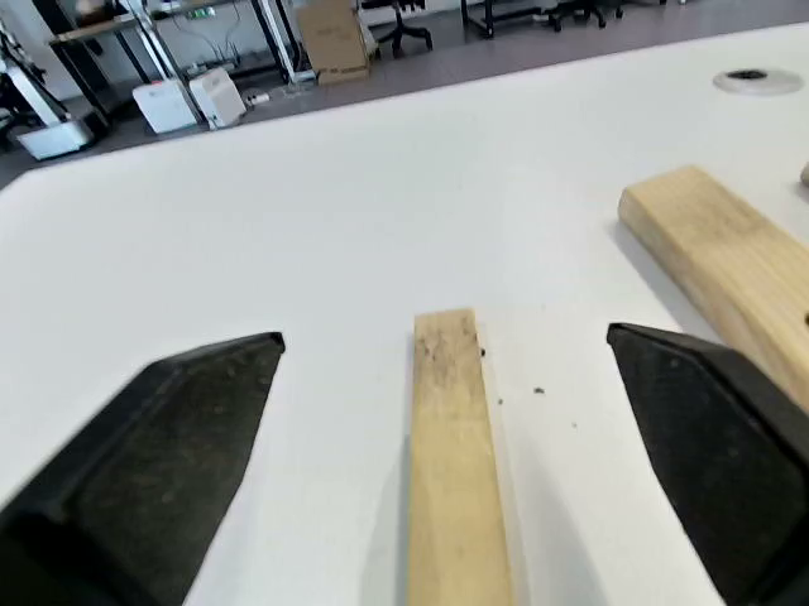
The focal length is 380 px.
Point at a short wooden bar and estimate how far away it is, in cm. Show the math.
Location: (458, 493)
Edge pixels: (411, 457), (496, 457)
Apparent span = 496 - 411 = 85 px
Real span ≈ 2.7 cm
Depth = focal length * real span / apparent span = 380 * 2.7 / 85 = 12.1 cm
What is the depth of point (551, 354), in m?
0.168
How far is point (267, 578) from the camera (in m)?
0.125
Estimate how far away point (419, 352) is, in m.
0.156
